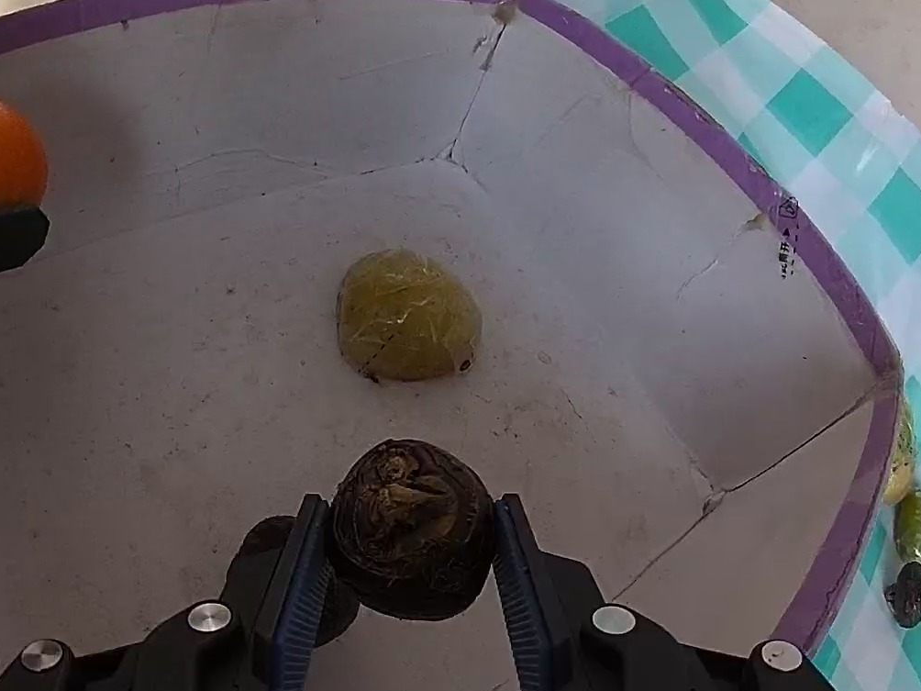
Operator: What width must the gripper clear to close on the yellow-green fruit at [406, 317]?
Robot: Around 5.9 cm across.
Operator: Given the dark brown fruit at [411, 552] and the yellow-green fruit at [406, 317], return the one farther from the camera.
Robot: Probably the yellow-green fruit.
